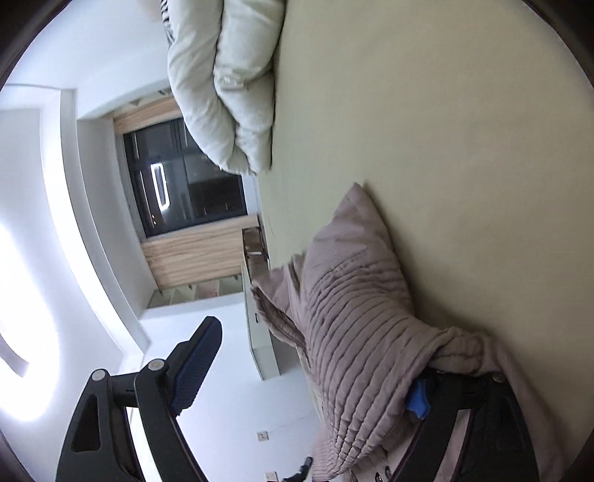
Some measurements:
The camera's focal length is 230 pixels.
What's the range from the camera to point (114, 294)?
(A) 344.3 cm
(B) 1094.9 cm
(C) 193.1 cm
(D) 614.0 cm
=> C
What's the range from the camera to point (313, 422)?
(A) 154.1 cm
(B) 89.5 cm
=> A
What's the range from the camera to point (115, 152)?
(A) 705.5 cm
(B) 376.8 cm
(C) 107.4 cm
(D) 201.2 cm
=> D
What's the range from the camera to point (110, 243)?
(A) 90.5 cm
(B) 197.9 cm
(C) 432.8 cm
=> B
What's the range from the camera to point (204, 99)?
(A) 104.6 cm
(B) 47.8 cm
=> B
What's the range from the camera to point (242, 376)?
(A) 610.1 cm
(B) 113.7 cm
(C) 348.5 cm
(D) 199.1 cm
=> D
